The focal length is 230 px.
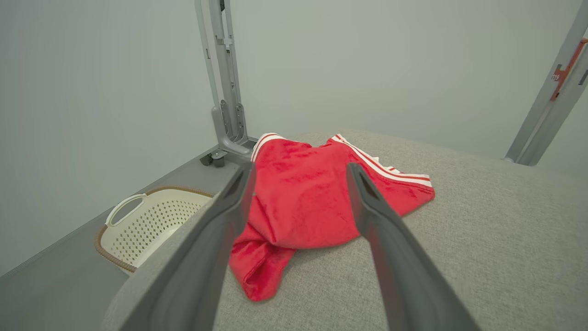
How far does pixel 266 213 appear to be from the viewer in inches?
9.29

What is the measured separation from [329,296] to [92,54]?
2.408ft

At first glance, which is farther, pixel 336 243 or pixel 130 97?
pixel 130 97

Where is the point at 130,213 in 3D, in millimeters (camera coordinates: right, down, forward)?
(-438, 150, 593)

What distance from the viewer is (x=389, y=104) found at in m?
0.722

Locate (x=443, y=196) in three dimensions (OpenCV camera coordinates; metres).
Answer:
(0.201, 0.051, 0.299)

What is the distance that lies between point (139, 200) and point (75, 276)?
9.87 inches

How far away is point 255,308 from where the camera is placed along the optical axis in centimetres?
20.0

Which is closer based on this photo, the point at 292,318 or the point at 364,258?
the point at 292,318

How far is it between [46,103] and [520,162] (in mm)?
1228

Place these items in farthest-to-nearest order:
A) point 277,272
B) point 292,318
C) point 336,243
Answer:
1. point 336,243
2. point 277,272
3. point 292,318

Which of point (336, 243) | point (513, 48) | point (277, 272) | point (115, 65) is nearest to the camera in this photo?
point (277, 272)

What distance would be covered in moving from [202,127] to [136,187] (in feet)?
1.049

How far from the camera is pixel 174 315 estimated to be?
0.050 m

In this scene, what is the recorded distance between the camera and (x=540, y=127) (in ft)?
1.848

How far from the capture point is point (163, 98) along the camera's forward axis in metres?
0.728

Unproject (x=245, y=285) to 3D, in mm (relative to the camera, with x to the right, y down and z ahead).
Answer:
(-44, 115, 202)

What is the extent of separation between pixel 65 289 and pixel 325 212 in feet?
2.464

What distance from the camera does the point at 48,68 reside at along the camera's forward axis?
0.470 m

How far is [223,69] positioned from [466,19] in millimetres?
807

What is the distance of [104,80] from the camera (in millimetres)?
572

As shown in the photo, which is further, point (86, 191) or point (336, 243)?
point (86, 191)

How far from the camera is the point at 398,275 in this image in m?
0.061
